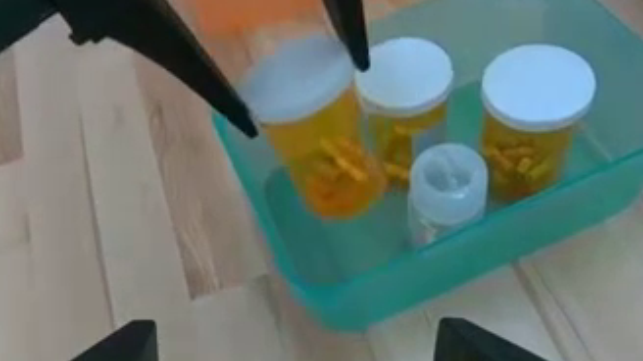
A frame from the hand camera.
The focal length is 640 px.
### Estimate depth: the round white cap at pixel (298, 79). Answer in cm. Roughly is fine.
About 24 centimeters.

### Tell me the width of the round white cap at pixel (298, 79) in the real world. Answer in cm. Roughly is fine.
About 4 centimeters.

